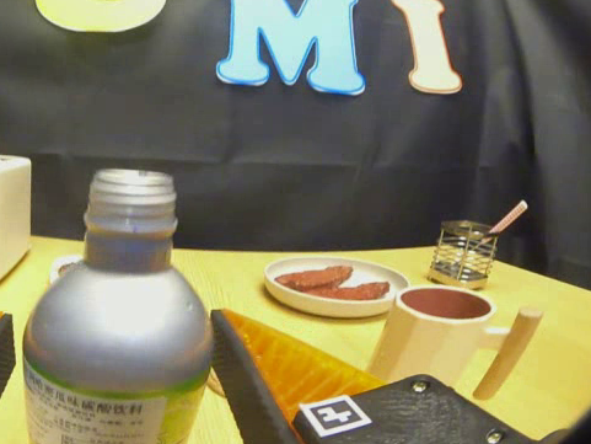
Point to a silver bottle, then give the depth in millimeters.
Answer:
(117, 347), 98 millimeters

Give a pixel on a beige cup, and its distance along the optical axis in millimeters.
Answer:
(435, 333), 231 millimeters

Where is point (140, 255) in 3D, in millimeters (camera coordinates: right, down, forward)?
(-44, 12, 111)

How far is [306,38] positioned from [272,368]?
0.779 metres

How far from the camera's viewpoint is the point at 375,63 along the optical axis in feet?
2.692

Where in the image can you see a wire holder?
(463,253)

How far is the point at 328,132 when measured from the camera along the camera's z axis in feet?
2.584

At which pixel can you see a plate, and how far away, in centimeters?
(337,306), 44.6 centimeters

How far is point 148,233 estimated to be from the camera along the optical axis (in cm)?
11.0

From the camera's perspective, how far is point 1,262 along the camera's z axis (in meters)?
0.355

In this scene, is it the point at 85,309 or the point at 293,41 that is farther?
the point at 293,41

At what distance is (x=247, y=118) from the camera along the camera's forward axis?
71.6 centimetres

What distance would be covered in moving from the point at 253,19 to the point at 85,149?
439 mm

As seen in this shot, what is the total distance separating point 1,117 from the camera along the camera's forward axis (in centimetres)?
53.9

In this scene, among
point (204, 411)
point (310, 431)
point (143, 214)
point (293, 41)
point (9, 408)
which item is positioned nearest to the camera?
point (310, 431)

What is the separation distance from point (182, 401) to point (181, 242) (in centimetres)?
61.3

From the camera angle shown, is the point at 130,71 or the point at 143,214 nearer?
the point at 143,214

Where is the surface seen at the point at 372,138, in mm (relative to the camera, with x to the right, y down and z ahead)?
(172, -187, 832)

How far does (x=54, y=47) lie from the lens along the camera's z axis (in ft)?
1.815

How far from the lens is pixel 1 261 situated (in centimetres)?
35.4

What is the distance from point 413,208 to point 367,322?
50.5cm
